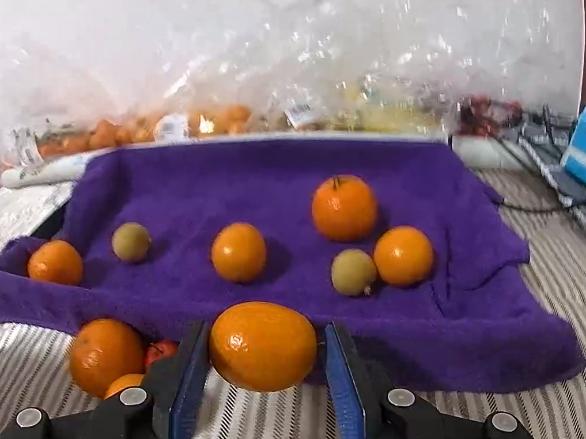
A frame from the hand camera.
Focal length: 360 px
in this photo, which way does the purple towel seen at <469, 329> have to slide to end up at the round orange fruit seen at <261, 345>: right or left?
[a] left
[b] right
a
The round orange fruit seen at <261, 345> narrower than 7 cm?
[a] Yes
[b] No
a
